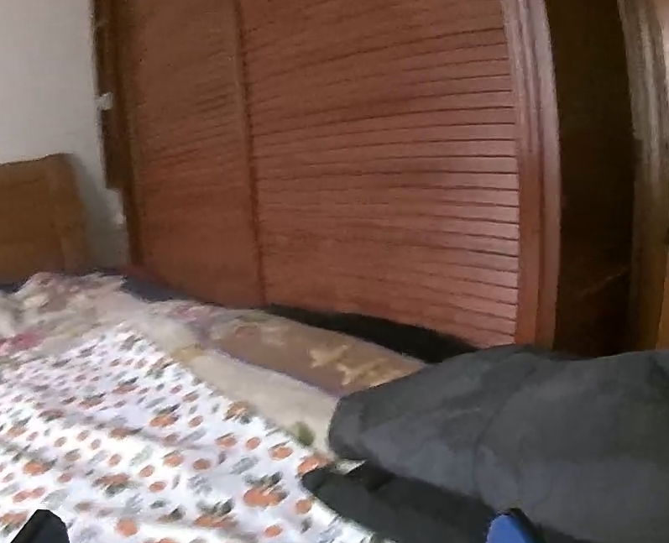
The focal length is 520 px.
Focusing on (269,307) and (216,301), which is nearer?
(269,307)

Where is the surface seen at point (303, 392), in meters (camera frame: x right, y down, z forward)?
(-0.042, 0.166, 0.699)

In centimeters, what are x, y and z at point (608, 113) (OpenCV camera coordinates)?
(51.8, -31.8, 85.2)

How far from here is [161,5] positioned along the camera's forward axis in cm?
136.8

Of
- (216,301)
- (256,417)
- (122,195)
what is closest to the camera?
(256,417)

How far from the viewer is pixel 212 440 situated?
0.630m

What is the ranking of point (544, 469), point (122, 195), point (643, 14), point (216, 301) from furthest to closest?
1. point (122, 195)
2. point (216, 301)
3. point (643, 14)
4. point (544, 469)

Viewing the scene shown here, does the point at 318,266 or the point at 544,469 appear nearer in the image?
the point at 544,469

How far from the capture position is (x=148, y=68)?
1485 millimetres

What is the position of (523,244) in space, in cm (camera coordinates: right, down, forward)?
(27.9, -4.7, 73.1)

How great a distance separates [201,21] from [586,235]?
104.7cm

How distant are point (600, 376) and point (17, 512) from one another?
64.6 centimetres

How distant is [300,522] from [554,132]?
0.600 m

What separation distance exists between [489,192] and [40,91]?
6.171 feet

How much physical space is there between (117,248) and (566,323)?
6.188ft

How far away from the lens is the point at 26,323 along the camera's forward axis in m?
1.321

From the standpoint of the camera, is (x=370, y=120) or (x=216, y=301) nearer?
(x=370, y=120)

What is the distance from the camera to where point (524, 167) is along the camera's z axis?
27.82 inches

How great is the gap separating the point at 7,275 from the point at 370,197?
145.5 centimetres

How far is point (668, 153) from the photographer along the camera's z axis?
38.20 inches

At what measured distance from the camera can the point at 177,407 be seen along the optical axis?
0.722m

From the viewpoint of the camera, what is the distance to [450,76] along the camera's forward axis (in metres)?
0.777

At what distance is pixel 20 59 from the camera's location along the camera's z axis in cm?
172.7
